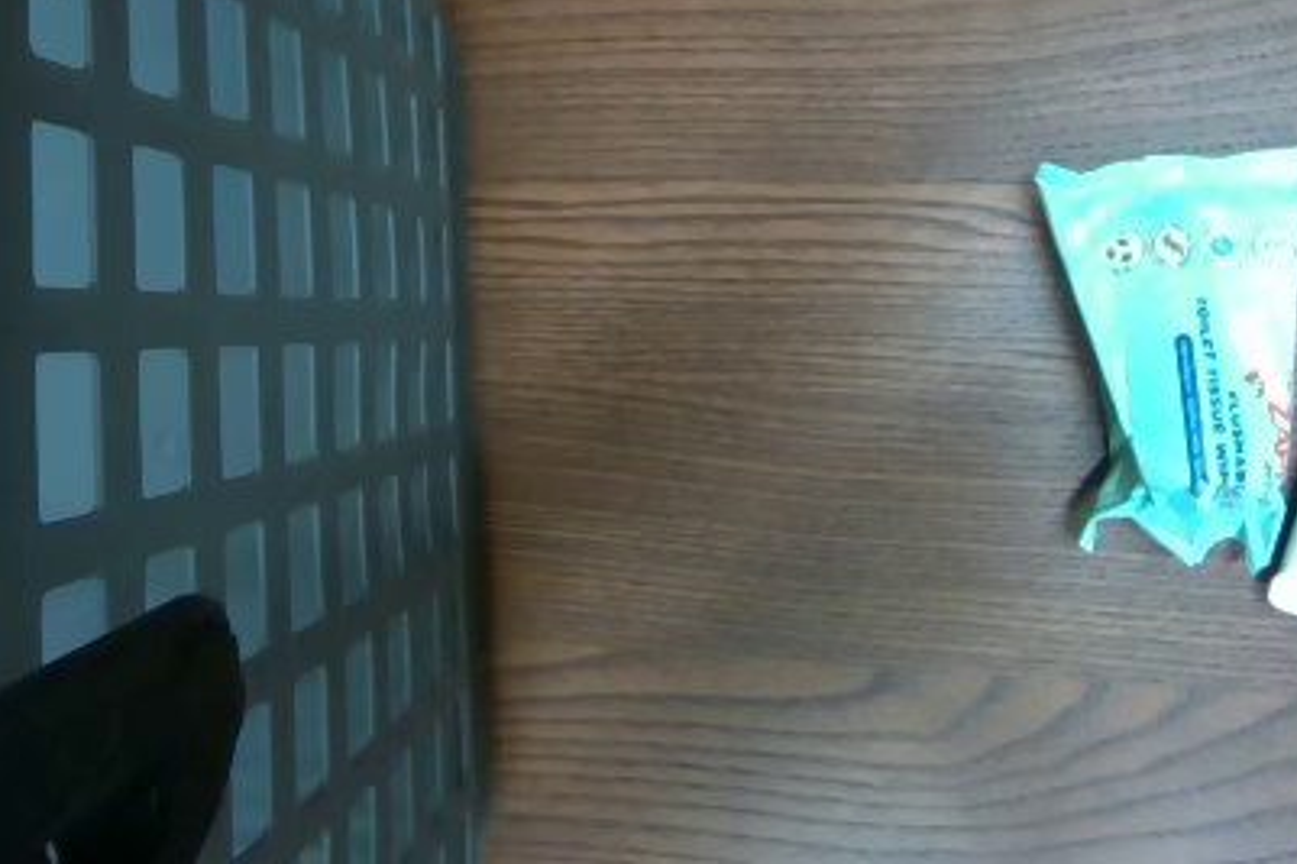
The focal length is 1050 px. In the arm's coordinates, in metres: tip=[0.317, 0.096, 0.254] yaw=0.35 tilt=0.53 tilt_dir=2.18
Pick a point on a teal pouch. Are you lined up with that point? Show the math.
Teal pouch: at (1175, 228)
Where the gripper would land: (885, 432)
Error right in the image: about 0.087 m
Error up in the image: about 0.066 m
Image right, in the arm's axes = (cos(yaw), sin(yaw)) = (cos(0.35), sin(0.35)) = (0.939, 0.343)
Image up, in the arm's axes = (-sin(yaw), cos(yaw)) = (-0.343, 0.939)
Move = error right * image right + error up * image up = 0.087 * (0.939, 0.343) + 0.066 * (-0.343, 0.939) = (0.059, 0.092) m
Target = tip + move = (0.317, 0.096) + (0.059, 0.092) = (0.376, 0.188) m
Distance to move = sqrt(0.059^2 + 0.092^2) = 0.109 m
Lined up (within 0.02 m)? 0.109 >= 0.02, so no
